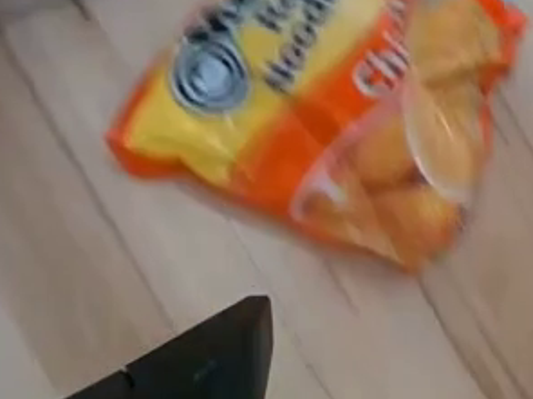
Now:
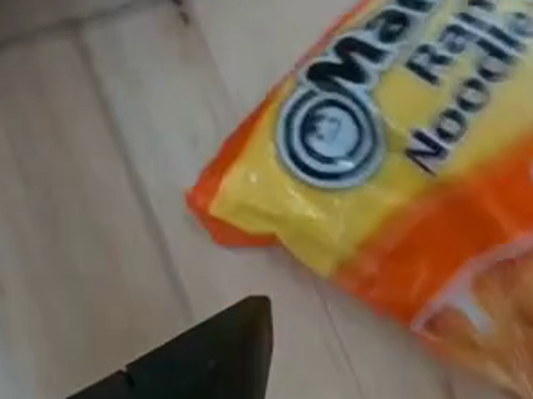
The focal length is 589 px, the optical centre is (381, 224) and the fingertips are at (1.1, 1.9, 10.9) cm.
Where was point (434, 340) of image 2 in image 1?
[310, 224]
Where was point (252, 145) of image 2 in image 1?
[152, 92]
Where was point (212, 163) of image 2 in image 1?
[123, 110]
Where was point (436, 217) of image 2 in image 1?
[292, 124]
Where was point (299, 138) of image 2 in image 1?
[187, 82]
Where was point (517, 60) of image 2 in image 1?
[331, 9]
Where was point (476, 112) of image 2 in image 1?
[309, 46]
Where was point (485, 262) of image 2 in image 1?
[332, 151]
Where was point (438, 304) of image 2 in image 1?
[305, 190]
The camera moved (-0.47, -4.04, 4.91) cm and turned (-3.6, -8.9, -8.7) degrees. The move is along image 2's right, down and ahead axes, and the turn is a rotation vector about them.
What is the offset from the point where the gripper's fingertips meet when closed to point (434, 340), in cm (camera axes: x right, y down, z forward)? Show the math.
Match in image 1: (310, 224)
Lens distortion: small
Corrected for the turn = (310, 224) rotated by (3.6, 8.9, 8.7) degrees = (405, 183)
Shift in y = 183 - 340 = -157 px
Pixels from centre = 183 - 224 = -41 px
Depth = (focal length * move down - pixels from centre * move ahead) / shift = (589 * (-4.04) - (-41) * 4.91) / (-157) = (-2379.56 - (-201.31)) / (-157) = -2178.25 / (-157) = 13.9 cm
Right of the camera = (x - centre x) * depth / focal length = (434 - 381) * 13.9 / 589 = 1.3 cm
Down from the camera = (y - centre y) * depth / focal length = (340 - 224) * 13.9 / 589 = 2.7 cm
Offset = (right, down, depth) - fingertips = (1.3, 2.7, 13.9) - (1.1, 1.9, 10.9) = (0.2, 0.8, 3.0) cm
Is that point where the fingertips would close? no
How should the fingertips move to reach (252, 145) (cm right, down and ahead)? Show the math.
Match in image 1: (152, 92)
Lens distortion: small
Corrected for the turn = (152, 92) rotated by (3.6, 8.9, 8.7) degrees = (273, 34)
Shift in y = 34 - 145 = -111 px
Pixels from centre = 34 - 224 = -190 px
Depth = (focal length * move down - pixels from centre * move ahead) / shift = (589 * (-4.04) - (-190) * 4.91) / (-111) = (-2379.56 - (-932.9)) / (-111) = -1446.66 / (-111) = 13.0 cm
Right of the camera = (x - centre x) * depth / focal length = (252 - 381) * 13.0 / 589 = -2.8 cm
Down from the camera = (y - centre y) * depth / focal length = (145 - 224) * 13.0 / 589 = -1.7 cm
Offset = (right, down, depth) - fingertips = (-2.8, -1.7, 13.0) - (1.1, 1.9, 10.9) = (-3.9, -3.6, 2.1) cm
Is that point where the fingertips would close? no
